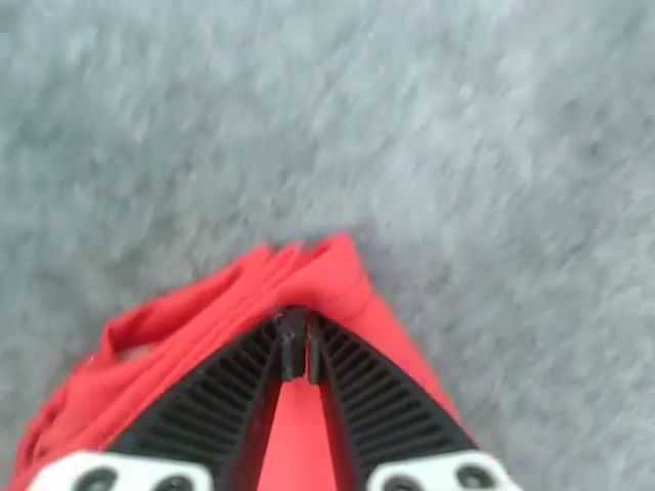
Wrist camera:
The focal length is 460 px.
The distance from the camera to the red shirt at (205,318) is 12.9 centimetres.
The 3D distance between pixel (337,67) and the red shirt at (205,318) comes to 7.7 centimetres.
Depth-wise, of pixel (367,406) and pixel (233,196), the nearer is pixel (367,406).
Seen from the camera, pixel (337,67) lies at a depth of 11.9 centimetres.
A straight line from pixel (253,124) to pixel (465,242) would be 6.9 centimetres long.
Pixel (117,343) has a depth from the camera of 13.4 centimetres.
Relative to the camera, pixel (373,126) sits at a depth of 12.4 centimetres.
The image puts pixel (253,124) at a depth of 12.2 centimetres.
